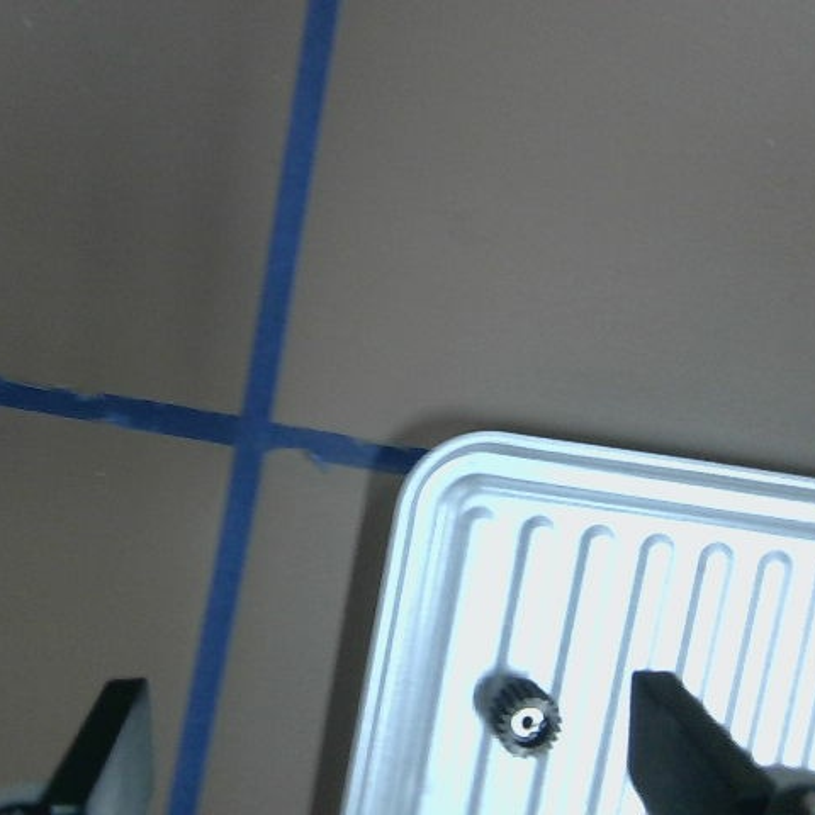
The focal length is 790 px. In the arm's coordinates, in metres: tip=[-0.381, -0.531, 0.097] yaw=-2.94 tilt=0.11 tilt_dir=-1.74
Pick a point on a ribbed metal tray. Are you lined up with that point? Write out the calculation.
Ribbed metal tray: at (566, 564)
Spot straight below the gripper: (352, 582)
Offset right in the image ≈ 0.070 m
Offset up in the image ≈ 0.004 m
Image right, in the arm's axes = (cos(yaw), sin(yaw)) = (cos(-2.94), sin(-2.94)) = (-0.980, -0.200)
Image up, in the arm's axes = (-sin(yaw), cos(yaw)) = (0.200, -0.980)
Move = offset right · image right + offset up · image up = 0.070 · (-0.980, -0.200) + 0.004 · (0.200, -0.980) = (-0.068, -0.018) m
Target = tip + move = (-0.381, -0.531) + (-0.068, -0.018) = (-0.449, -0.549) m
Distance to move = √((-0.068)² + (-0.018)²) = 0.070 m
Lined up (within 0.02 m)? 0.070 ≥ 0.02, so no
